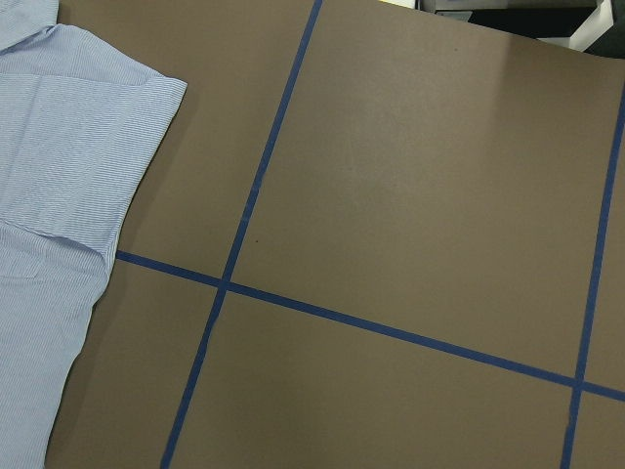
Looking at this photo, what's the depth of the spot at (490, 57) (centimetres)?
56.3 centimetres

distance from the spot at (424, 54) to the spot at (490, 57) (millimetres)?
83 millimetres

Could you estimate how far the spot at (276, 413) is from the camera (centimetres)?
47.5 centimetres

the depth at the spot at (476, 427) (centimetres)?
47.5 centimetres

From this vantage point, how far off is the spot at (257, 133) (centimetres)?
54.0 centimetres

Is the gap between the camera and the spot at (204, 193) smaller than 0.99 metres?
Yes

